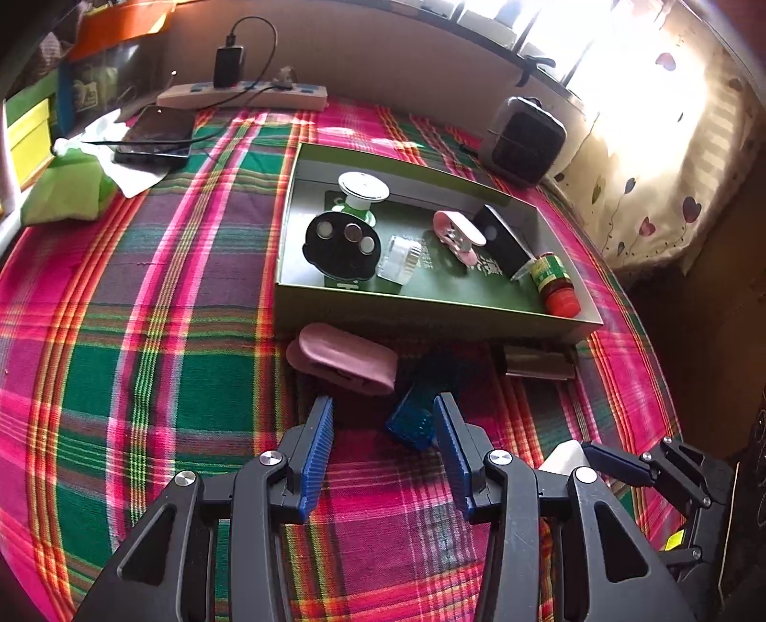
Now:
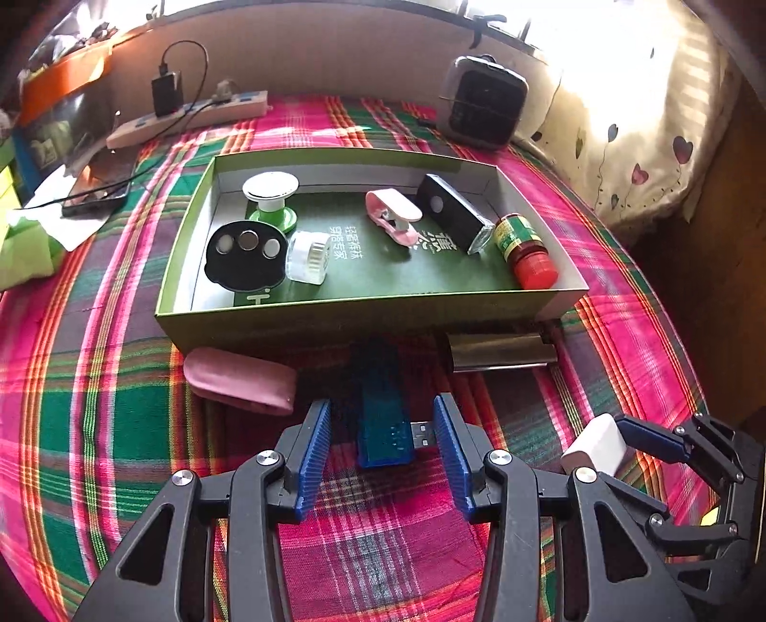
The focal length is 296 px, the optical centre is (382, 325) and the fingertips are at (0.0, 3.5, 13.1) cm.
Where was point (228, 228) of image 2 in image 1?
[328, 216]
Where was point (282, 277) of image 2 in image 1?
[373, 273]
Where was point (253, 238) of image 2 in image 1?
[358, 232]
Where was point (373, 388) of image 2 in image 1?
[438, 381]
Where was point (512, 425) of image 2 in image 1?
[542, 423]
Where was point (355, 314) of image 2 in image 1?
[435, 315]
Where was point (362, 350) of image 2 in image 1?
[436, 347]
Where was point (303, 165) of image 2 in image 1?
[380, 172]
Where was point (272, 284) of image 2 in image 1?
[364, 277]
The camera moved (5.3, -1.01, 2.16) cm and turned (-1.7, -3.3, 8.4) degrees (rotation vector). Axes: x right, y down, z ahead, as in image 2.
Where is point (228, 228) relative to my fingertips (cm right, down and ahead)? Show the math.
Match in image 1: (328, 216)
Lens distortion: too large to triangulate
Depth ≈ 13.9 cm
Right of the camera ≈ -8.4 cm
Down from the camera ≈ -5.3 cm
From the fingertips = (right, down, depth) - fingertips = (-8.4, -5.3, 13.9) - (0.0, 3.5, 13.1) = (-8.4, -8.8, 0.8) cm
Between the fingers? no
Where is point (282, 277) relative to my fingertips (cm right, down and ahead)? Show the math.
Match in image 1: (373, 273)
Lens distortion: small
Corrected for the turn = (373, 273) rotated by (1.7, 3.3, -8.4) degrees = (382, 265)
Parallax in x = 382 - 282 = 100 px
Pixels from centre = 382 - 382 = 0 px
Depth = (focal length * move right - pixels from centre * move ahead) / parallax = (296 * 5.3 - 0 * 2.16) / 100 = (1568.8 - 0) / 100 = 1568.8 / 100 = 15.7 cm
Right of the camera ≈ -5.6 cm
Down from the camera ≈ -2.7 cm
From the fingertips = (right, down, depth) - fingertips = (-5.6, -2.7, 15.7) - (0.0, 3.5, 13.1) = (-5.6, -6.2, 2.6) cm
Between the fingers? no
